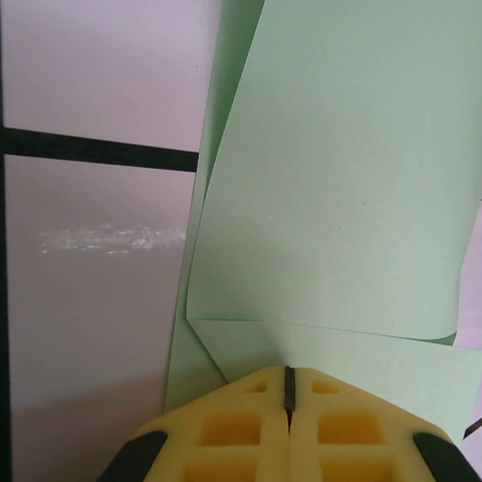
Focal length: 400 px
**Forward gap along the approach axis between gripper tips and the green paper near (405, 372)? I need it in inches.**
1.2 inches

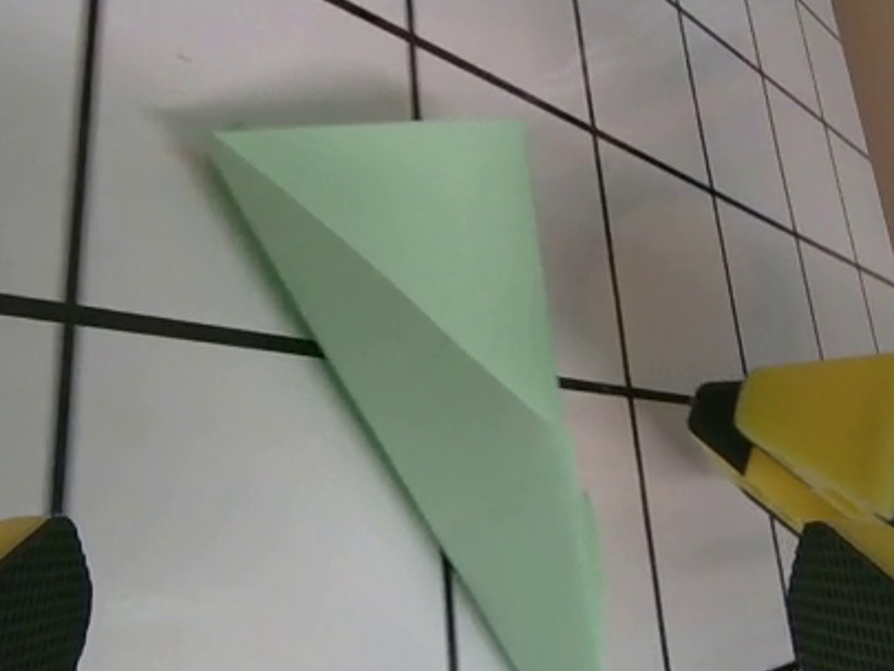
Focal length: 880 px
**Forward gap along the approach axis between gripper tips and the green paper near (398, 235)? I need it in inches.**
4.4 inches

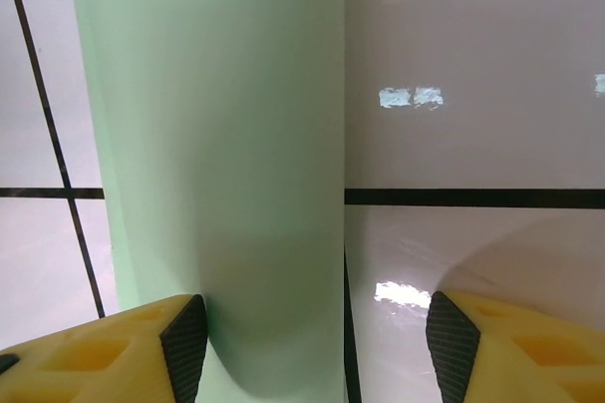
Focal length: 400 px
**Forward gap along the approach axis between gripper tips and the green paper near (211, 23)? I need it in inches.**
1.5 inches

